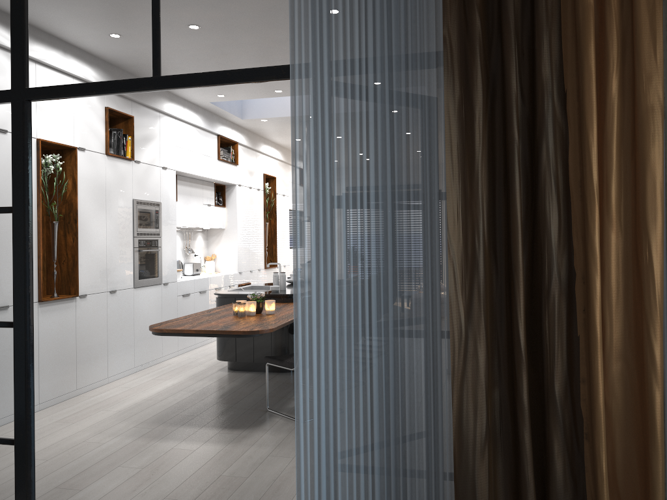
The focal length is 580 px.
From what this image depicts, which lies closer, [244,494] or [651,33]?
[651,33]

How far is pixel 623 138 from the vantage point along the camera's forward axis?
1729 mm

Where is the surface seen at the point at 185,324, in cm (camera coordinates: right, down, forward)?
(-119, 73, 467)

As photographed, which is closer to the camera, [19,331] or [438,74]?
[438,74]

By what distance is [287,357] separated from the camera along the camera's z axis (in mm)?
5021

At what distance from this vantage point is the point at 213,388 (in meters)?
5.75

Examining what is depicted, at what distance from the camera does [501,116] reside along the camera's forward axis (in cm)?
178

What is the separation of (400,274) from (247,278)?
8.04 m

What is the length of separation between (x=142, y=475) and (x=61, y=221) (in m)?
2.93

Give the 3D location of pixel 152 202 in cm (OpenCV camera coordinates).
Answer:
(-216, -39, 687)

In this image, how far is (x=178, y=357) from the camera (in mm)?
7307

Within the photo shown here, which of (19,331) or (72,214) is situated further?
(72,214)

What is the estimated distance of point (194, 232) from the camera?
907 centimetres

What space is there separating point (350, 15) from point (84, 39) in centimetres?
126

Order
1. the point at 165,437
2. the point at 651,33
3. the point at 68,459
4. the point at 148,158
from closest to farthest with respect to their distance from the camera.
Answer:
the point at 651,33 < the point at 68,459 < the point at 165,437 < the point at 148,158

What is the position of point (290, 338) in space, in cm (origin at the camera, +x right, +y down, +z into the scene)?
(-47, 112, 624)

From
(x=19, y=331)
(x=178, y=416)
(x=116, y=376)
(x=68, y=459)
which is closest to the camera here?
(x=19, y=331)

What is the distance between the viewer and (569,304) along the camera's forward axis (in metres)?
1.74

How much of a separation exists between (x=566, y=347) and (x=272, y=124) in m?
8.09

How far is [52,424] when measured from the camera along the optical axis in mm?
4676

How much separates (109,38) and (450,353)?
191cm

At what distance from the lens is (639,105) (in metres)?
1.69

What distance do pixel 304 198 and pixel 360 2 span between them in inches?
27.2
